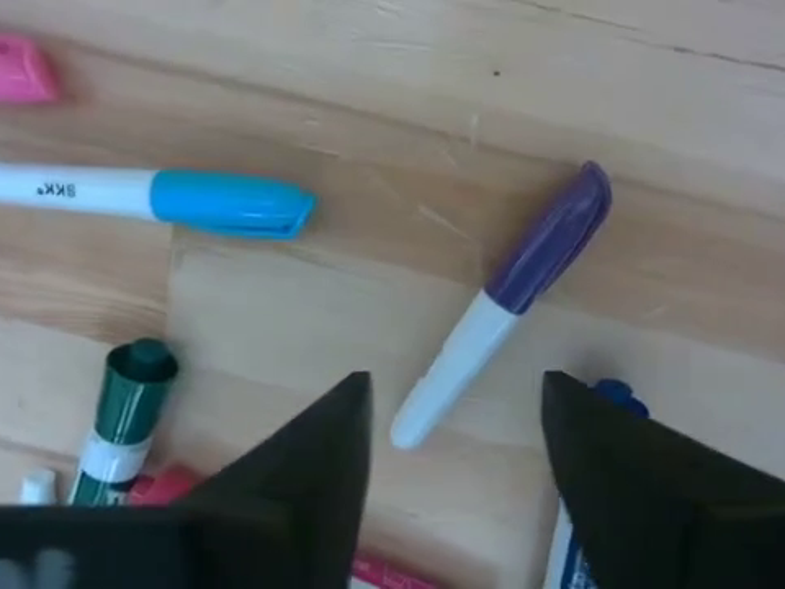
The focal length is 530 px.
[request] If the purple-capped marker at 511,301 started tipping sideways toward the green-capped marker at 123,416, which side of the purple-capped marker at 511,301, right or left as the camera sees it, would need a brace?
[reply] Left
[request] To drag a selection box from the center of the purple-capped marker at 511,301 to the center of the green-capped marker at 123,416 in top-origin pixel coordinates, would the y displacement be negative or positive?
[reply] Positive
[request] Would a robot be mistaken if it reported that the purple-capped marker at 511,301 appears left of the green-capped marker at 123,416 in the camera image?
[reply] Yes
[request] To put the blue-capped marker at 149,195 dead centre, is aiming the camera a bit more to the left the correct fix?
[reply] Yes
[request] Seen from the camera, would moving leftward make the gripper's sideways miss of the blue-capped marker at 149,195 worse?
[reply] No
